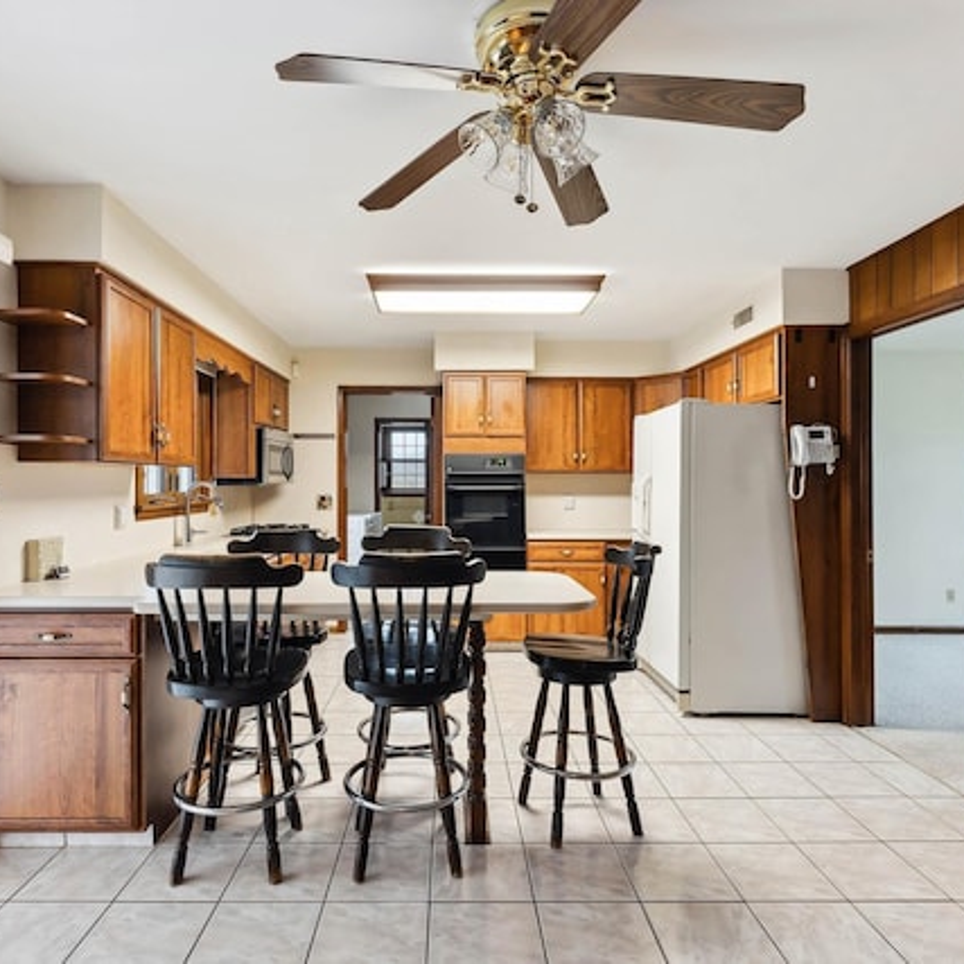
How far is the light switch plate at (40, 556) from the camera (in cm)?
265.4
